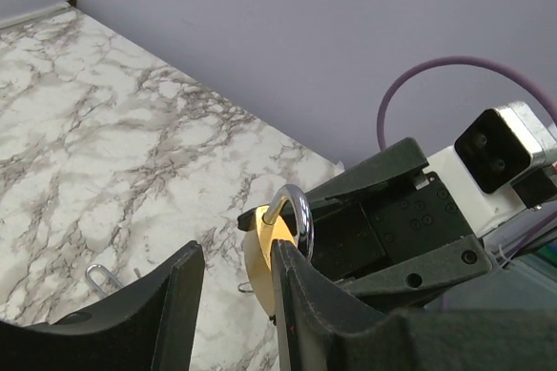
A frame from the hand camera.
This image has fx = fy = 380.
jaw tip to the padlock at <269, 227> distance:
3.7 centimetres
